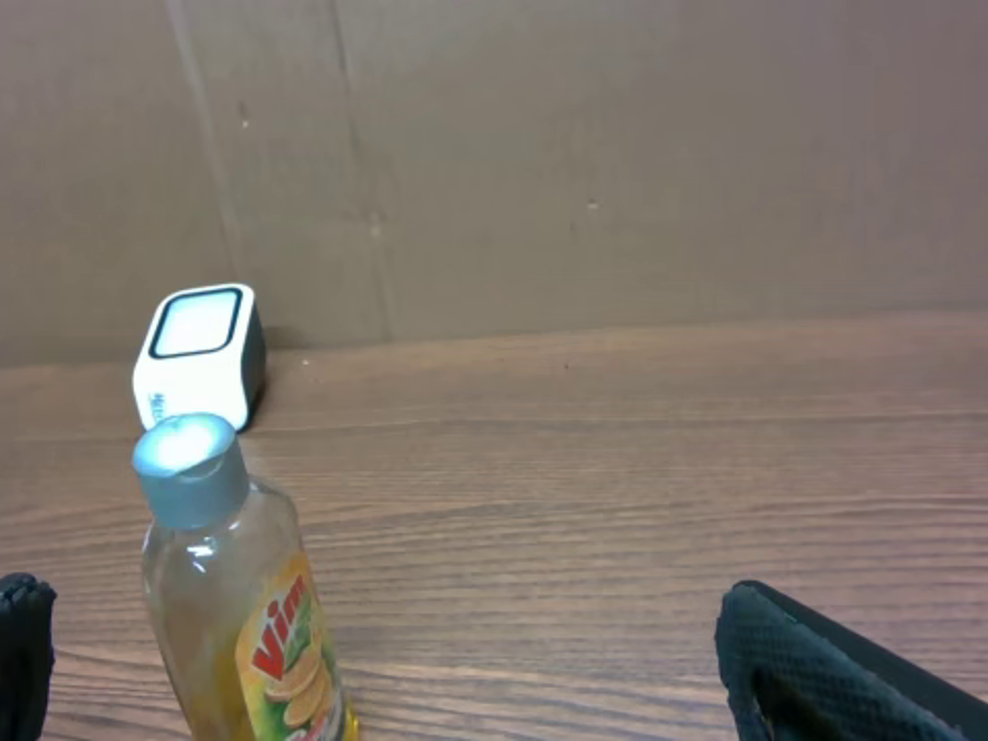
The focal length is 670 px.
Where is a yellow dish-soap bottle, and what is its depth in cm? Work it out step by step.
Location: (229, 583)
Opposite edges: (151, 612), (307, 566)
Size in the image = √((307 − 151)² + (612 − 566)²) = 163 px
Real size ≈ 5.2 cm
Depth = focal length × real size / size in the image = 670 × 5.2 / 163 = 21.4 cm
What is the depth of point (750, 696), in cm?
8.6
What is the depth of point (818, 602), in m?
0.308
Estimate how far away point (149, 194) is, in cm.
64.5
